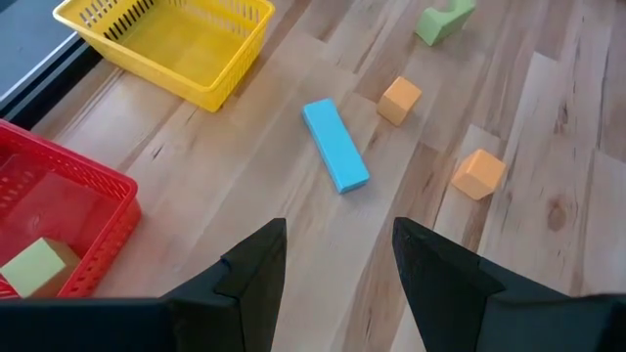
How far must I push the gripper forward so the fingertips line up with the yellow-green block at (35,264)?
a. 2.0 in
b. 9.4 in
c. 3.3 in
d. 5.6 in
c. 3.3 in
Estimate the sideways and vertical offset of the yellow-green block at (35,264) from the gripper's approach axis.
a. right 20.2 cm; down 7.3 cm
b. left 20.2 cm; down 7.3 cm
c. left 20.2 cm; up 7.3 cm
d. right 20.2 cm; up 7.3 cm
b. left 20.2 cm; down 7.3 cm
